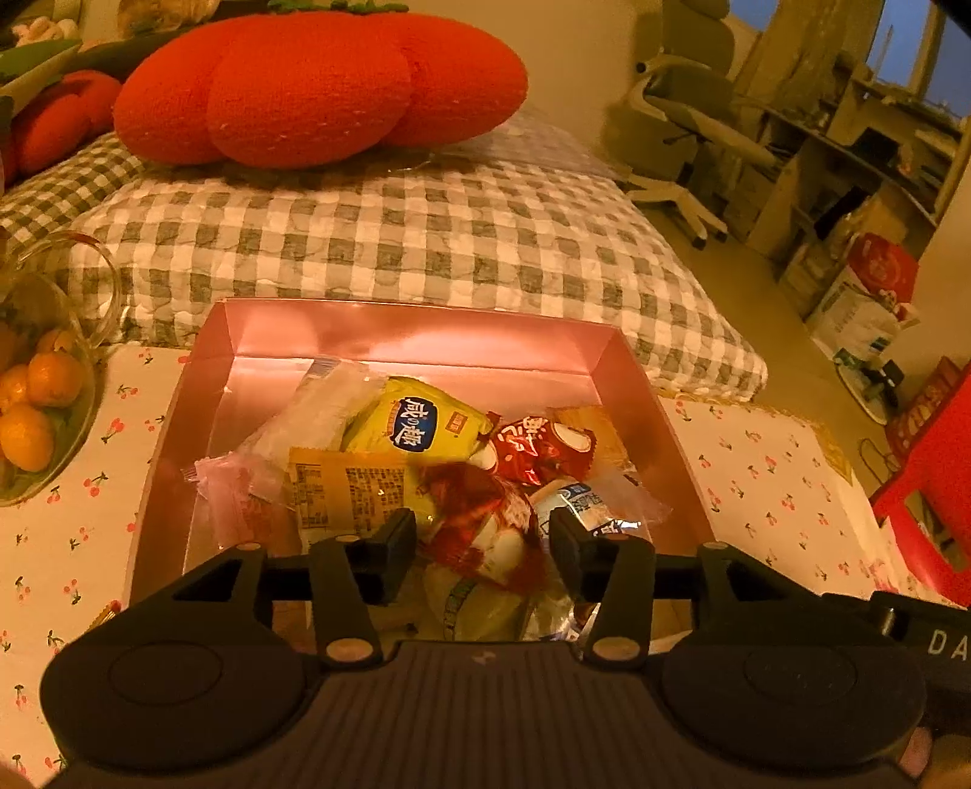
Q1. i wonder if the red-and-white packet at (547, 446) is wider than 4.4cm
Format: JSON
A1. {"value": false}

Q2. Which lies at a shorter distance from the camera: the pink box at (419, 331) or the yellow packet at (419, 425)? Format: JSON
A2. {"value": "yellow packet"}

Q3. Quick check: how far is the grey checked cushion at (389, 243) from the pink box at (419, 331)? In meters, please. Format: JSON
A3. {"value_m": 0.061}

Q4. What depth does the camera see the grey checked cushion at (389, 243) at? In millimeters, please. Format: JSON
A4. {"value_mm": 268}

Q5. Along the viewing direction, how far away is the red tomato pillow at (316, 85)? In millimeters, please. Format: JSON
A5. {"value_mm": 202}

